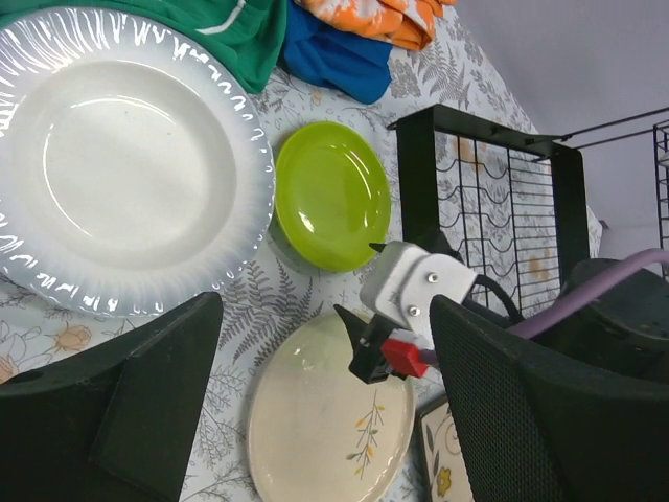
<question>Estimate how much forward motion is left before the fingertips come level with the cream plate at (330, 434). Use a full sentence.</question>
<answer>The approach depth from the fingertips to the cream plate at (330, 434) is about 4.0 cm.</answer>
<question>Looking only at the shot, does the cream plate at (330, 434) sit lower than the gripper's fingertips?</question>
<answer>Yes.</answer>
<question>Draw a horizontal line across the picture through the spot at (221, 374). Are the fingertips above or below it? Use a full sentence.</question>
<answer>In the picture, the fingertips are above the spot at (221, 374).</answer>
